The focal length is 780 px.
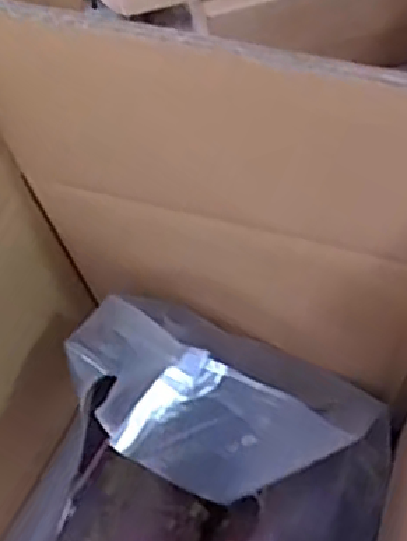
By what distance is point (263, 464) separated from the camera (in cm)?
31.0

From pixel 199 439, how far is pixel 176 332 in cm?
10.7

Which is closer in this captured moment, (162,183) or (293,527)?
(162,183)

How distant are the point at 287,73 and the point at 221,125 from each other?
0.132ft

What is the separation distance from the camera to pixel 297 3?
2.446ft

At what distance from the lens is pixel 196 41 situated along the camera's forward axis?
0.231 m

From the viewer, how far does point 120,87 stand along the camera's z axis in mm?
262

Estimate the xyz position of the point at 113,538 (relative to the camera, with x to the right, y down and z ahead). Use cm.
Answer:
(-4.2, 12.8, 38.8)

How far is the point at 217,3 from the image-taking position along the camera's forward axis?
0.730 m

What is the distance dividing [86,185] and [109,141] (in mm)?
41

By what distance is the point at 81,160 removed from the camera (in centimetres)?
31.5

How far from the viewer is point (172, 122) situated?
27.1cm

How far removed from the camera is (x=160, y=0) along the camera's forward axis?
2.371ft

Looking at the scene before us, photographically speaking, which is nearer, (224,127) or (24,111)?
(224,127)

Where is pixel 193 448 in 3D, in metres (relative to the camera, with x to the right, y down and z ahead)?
(-0.003, 0.066, 0.298)

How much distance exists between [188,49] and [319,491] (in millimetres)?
250

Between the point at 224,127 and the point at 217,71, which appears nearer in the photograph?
the point at 217,71

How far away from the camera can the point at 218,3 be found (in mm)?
731

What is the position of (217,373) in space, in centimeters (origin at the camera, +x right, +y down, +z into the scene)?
(0.5, 3.7, 28.8)

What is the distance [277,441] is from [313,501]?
0.105 metres

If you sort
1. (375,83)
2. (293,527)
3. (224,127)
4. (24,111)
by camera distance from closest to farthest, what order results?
1. (375,83)
2. (224,127)
3. (24,111)
4. (293,527)

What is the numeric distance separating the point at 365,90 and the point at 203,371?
4.69 inches

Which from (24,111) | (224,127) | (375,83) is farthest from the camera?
(24,111)
